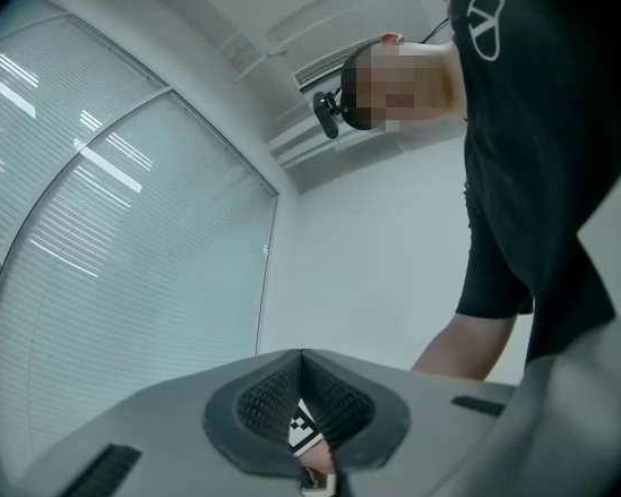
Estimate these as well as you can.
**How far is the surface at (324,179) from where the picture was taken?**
I'd say 1.589 m.

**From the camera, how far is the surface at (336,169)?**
1.572 m.

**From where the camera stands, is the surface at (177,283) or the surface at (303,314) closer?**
The surface at (177,283) is nearer.

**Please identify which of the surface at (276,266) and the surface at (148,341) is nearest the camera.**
The surface at (148,341), by the look of it.

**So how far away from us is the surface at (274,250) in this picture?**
Around 1.146 m.

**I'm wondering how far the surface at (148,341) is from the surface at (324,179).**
1.697 m or so.

